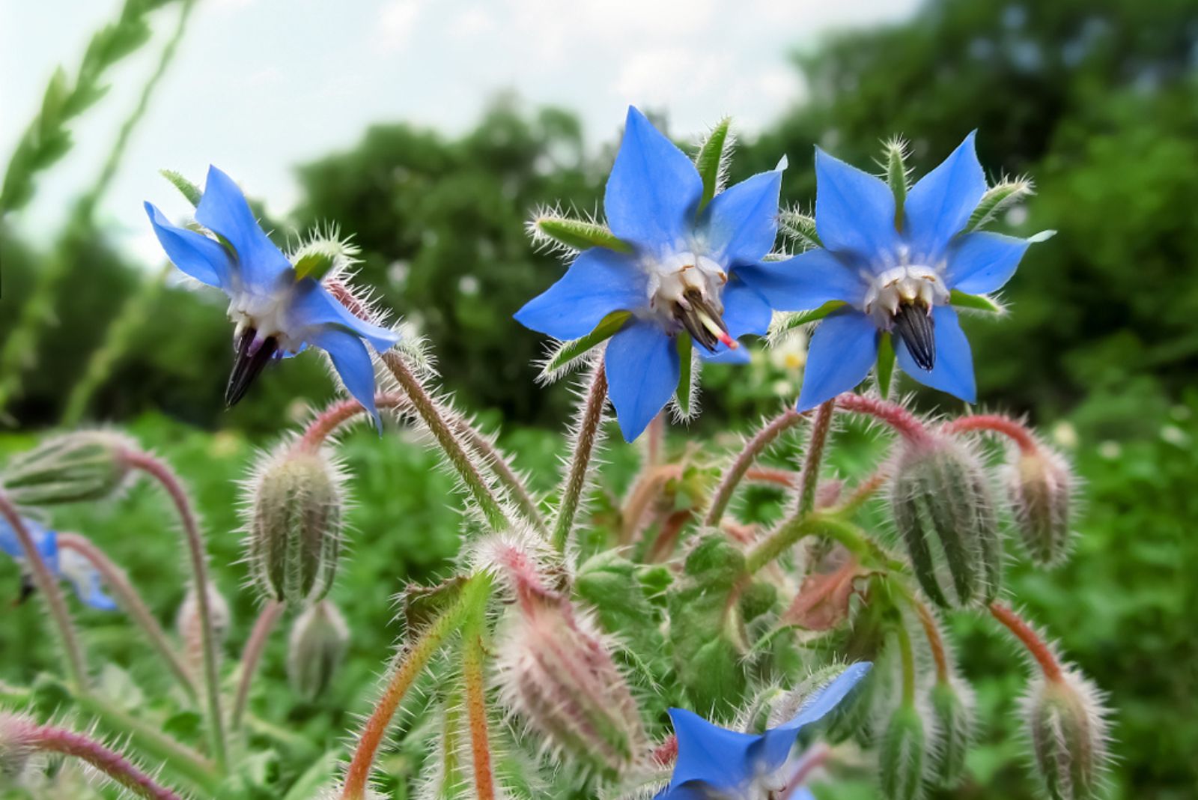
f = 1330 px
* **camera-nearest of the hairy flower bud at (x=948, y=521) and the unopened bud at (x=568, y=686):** the unopened bud
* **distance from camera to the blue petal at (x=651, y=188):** 9.2 cm
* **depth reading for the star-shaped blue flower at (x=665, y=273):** 9.3 cm
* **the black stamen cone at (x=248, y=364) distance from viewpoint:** 9.6 cm
